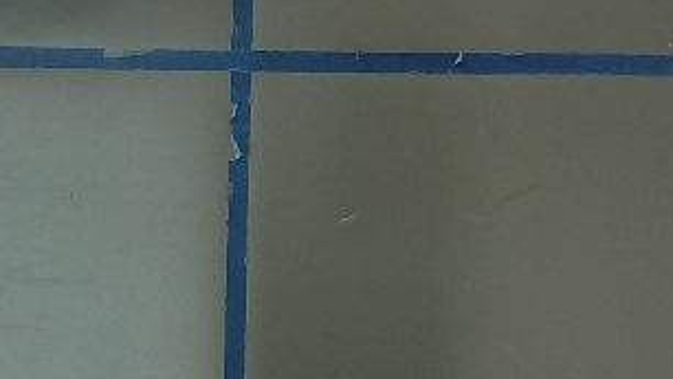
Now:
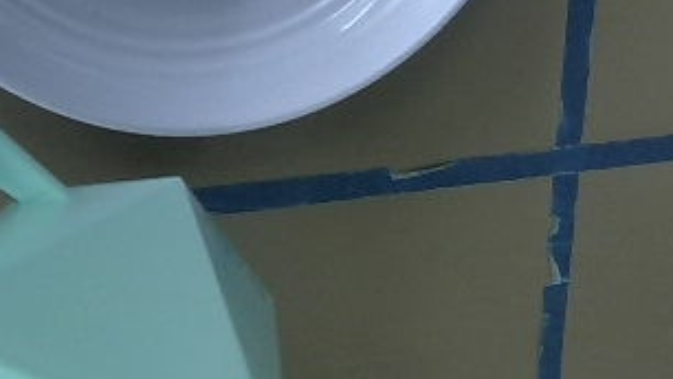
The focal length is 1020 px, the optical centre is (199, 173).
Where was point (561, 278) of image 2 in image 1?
[241, 154]
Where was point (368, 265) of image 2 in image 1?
[89, 120]
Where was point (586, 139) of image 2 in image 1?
[255, 46]
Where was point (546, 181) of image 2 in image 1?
[226, 75]
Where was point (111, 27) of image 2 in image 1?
out of view
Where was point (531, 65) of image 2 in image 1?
out of view
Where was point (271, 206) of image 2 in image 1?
[18, 64]
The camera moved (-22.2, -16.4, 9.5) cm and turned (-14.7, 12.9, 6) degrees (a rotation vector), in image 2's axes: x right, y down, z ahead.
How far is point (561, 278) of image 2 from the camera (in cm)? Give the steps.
Match in image 1: (241, 154)
Lens distortion: small
With the camera's turn undone = (241, 154) rotated by (14.7, -12.9, -6) degrees = (-11, -110)
Parallax in x = -11 - 561 = -572 px
Pixels from centre = -11 - 199 = -210 px
Depth = (focal length × move right - pixels from centre × move ahead) / parallax = (1020 × (-22.2) - (-210) × 9.5) / (-572) = (-22644 - (-1995)) / (-572) = -20649 / (-572) = 36.1 cm
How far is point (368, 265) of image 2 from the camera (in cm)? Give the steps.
Match in image 1: (89, 120)
Lens distortion: small
With the camera's turn undone = (89, 120) rotated by (14.7, -12.9, -6) degrees = (-186, -137)
Parallax in x = -186 - 368 = -554 px
Pixels from centre = -186 - 199 = -385 px
Depth = (focal length × move right - pixels from centre × move ahead) / parallax = (1020 × (-22.2) - (-385) × 9.5) / (-554) = (-22644 - (-3657.5)) / (-554) = -18986.5 / (-554) = 34.3 cm
